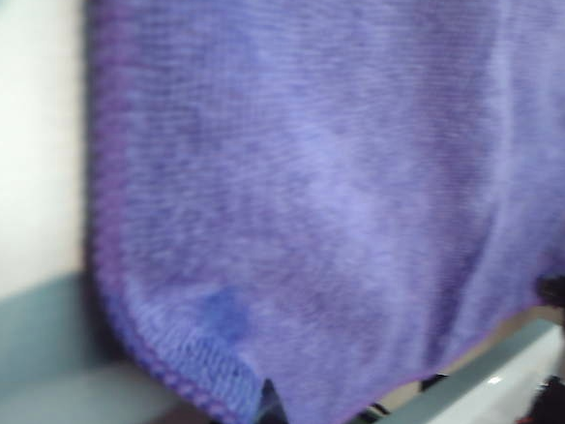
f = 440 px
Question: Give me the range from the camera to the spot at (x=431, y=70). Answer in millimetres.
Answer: It's 136 millimetres away.

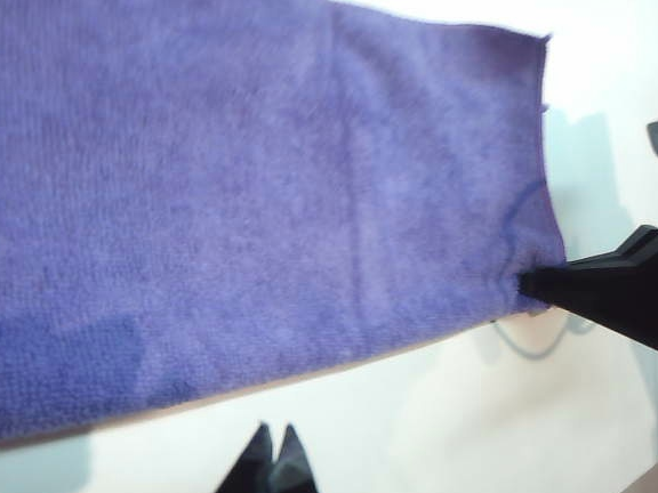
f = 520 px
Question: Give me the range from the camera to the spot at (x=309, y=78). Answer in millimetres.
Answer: It's 219 millimetres away.

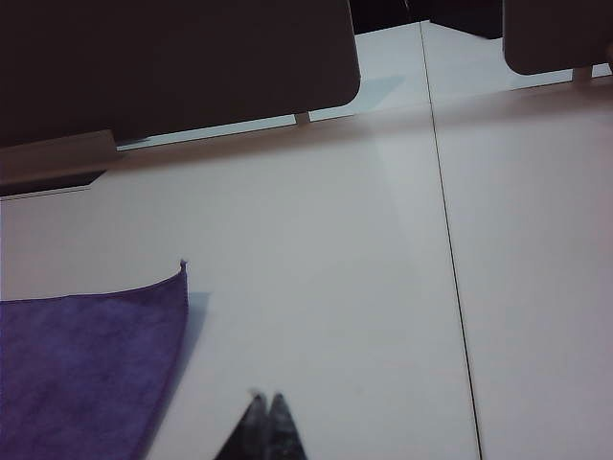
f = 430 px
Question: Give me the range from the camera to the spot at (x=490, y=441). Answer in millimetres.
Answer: It's 218 millimetres away.

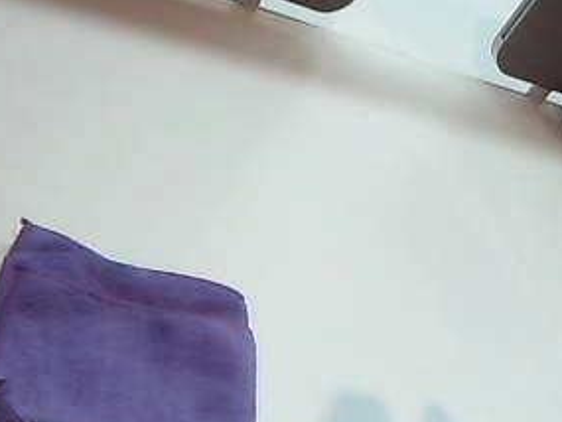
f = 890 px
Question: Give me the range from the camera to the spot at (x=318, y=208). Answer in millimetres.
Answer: It's 699 millimetres away.

